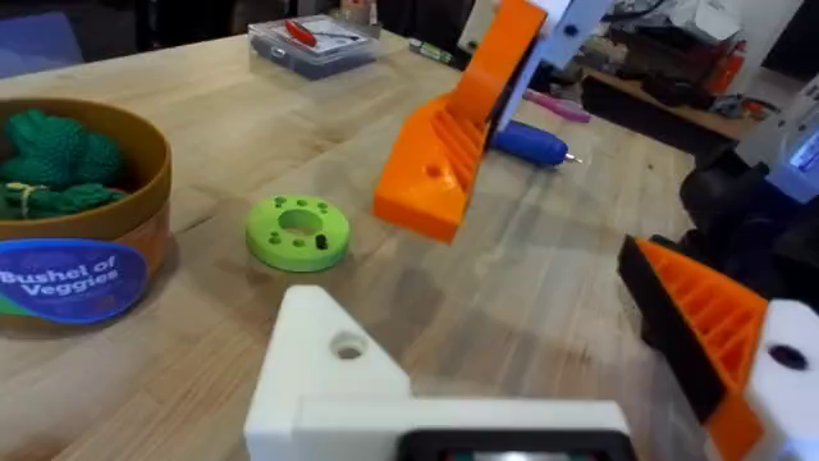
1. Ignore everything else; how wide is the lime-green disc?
A gripper closing on the lime-green disc needs an opening of about 8.5cm.
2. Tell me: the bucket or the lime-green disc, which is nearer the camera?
The bucket and the lime-green disc differ in depth, and the closer of them is the bucket.
